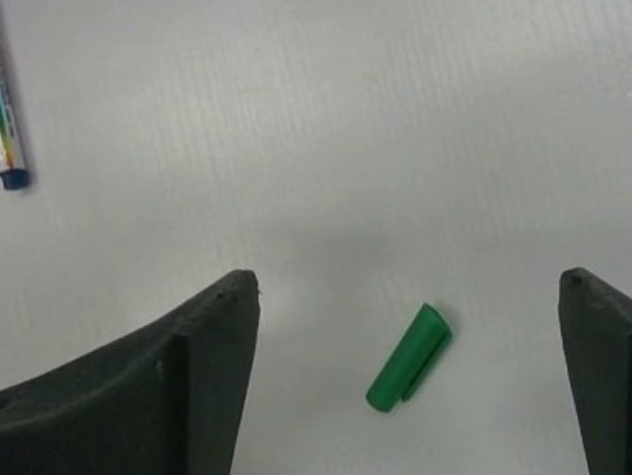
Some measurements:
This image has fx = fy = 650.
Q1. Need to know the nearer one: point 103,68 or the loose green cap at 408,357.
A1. the loose green cap at 408,357

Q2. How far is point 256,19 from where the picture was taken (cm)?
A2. roughly 26.5 cm

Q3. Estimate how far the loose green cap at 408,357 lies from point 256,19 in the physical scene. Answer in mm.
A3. roughly 146 mm

